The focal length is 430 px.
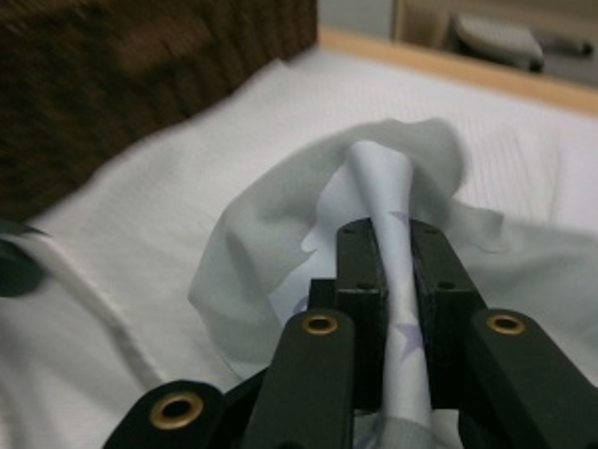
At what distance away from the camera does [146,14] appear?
0.970ft

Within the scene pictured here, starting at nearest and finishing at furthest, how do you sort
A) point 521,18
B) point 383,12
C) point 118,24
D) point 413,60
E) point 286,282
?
point 286,282
point 118,24
point 413,60
point 521,18
point 383,12

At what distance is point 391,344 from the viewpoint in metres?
0.078

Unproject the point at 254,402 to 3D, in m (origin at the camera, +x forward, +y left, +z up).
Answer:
(0.067, 0.007, -0.027)

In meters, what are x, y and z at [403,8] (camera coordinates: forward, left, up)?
(1.383, -0.343, 0.703)

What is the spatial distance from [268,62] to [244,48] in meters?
0.035

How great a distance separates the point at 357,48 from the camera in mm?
478

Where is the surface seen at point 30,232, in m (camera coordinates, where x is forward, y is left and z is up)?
(0.177, 0.101, -0.003)

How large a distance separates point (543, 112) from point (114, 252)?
0.346 metres

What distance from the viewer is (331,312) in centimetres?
7.4

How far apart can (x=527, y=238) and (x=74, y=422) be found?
9.80 inches

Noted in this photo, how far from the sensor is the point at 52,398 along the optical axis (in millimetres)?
208

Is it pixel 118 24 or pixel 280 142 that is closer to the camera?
pixel 118 24

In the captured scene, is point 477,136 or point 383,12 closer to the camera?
point 477,136

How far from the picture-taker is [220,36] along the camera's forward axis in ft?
1.150

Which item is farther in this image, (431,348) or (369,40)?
(369,40)

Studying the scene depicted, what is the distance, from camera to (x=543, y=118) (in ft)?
1.127

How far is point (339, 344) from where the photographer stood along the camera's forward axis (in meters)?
0.066

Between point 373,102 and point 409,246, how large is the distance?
297 mm

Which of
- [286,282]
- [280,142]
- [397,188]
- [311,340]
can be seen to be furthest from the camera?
[280,142]

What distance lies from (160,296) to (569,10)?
4.427 ft

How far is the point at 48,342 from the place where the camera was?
22.8 cm

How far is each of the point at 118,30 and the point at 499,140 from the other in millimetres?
276
